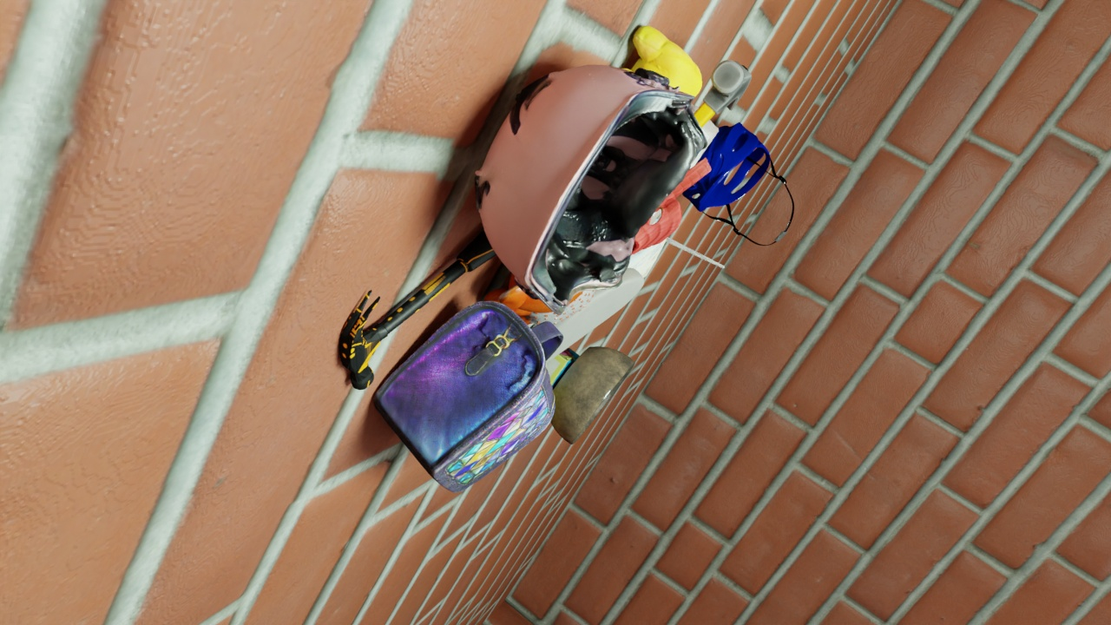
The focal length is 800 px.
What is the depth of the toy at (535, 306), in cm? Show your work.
Opposite edges: (500, 279), (588, 301)
Actual size ~ 10.9 cm
Size in pixels = sqrt((588 - 500)**2 + (301 - 279)**2) = 91 px
Depth = focal length * actual size / size in pixels = 800 * 10.9 / 91 = 95.8 cm
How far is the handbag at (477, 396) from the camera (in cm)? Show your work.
Opposite edges: (409, 449), (555, 327)
Actual size ~ 22.3 cm
Size in pixels = sqrt((555 - 409)**2 + (449 - 327)**2) = 190 px
Depth = focal length * actual size / size in pixels = 800 * 22.3 / 190 = 93.9 cm
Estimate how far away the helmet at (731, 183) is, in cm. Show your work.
Opposite edges: (701, 157), (794, 214)
Actual size ~ 19.0 cm
Size in pixels = sqrt((794 - 701)**2 + (214 - 157)**2) = 109 px
Depth = focal length * actual size / size in pixels = 800 * 19.0 / 109 = 139.4 cm
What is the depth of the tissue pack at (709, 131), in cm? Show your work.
Opposite edges: (705, 98), (654, 223)
Actual size ~ 20.2 cm
Size in pixels = sqrt((705 - 654)**2 + (223 - 98)**2) = 135 px
Depth = focal length * actual size / size in pixels = 800 * 20.2 / 135 = 119.7 cm
